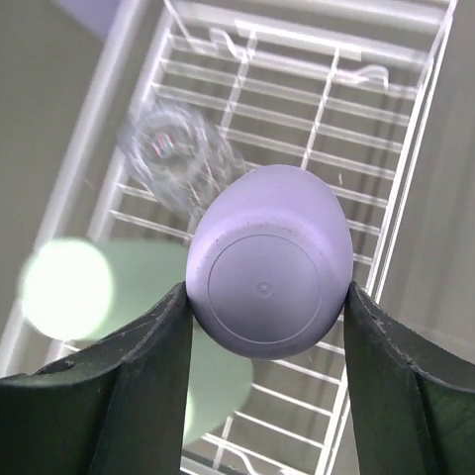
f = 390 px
Please work out how wide the lilac cup at x=269, y=271 is.
=> About 0.054 m
How far is the dish rack at x=325, y=93 from where the picture was taken?
=> About 0.400 m
Checking: how far is the lilac cup at x=269, y=271 from the dish rack at x=325, y=93?
=> About 0.323 m
